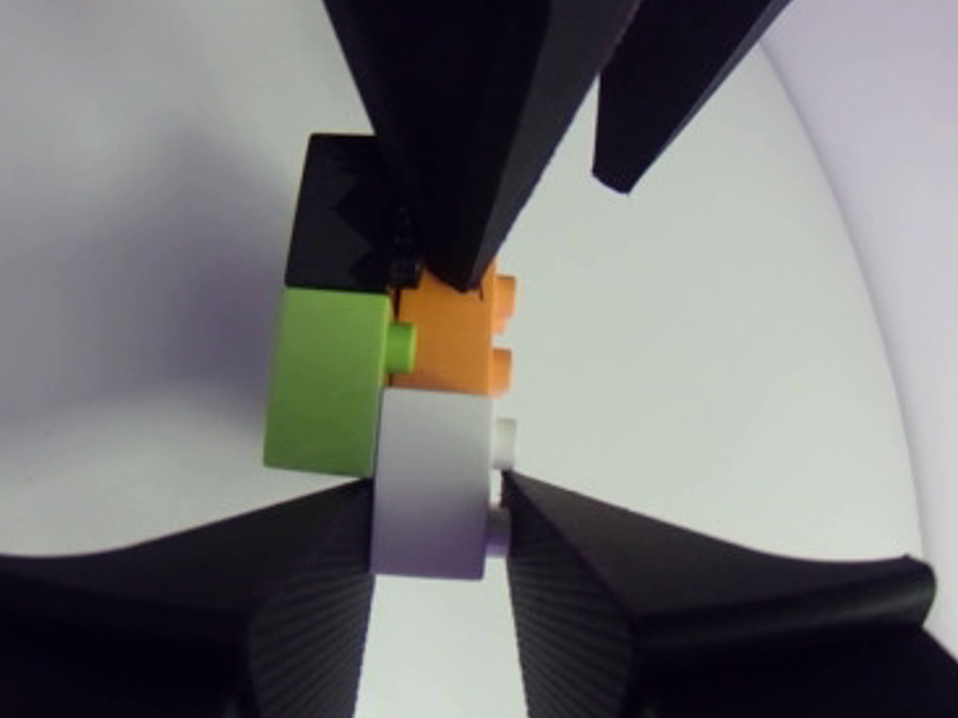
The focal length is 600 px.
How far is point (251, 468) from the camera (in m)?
0.162
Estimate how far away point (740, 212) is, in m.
0.396
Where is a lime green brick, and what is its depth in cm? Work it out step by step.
Position in the image: (343, 340)
Edge pixels: (271, 375), (383, 387)
Apparent size = √((383 − 271)² + (387 − 375)²) = 113 px
Physical size ≈ 2.2 cm
Distance = focal length × physical size / apparent size = 600 × 2.2 / 113 = 11.7 cm
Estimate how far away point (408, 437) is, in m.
0.113
